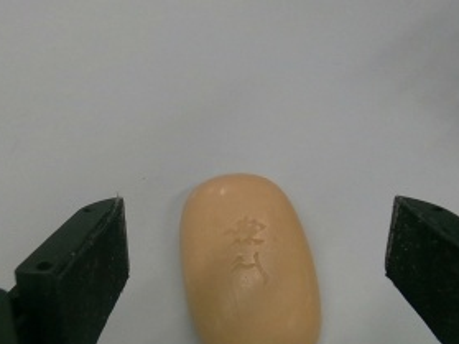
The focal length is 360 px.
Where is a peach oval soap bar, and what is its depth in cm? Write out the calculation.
Location: (250, 272)
Edge pixels: (184, 286), (313, 263)
Apparent size = sqrt((313 - 184)^2 + (286 - 263)^2) = 131 px
Actual size ≈ 5.6 cm
Depth = focal length * actual size / apparent size = 360 * 5.6 / 131 = 15.4 cm
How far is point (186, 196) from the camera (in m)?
0.192
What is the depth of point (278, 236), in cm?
15.4
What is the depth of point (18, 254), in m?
0.173
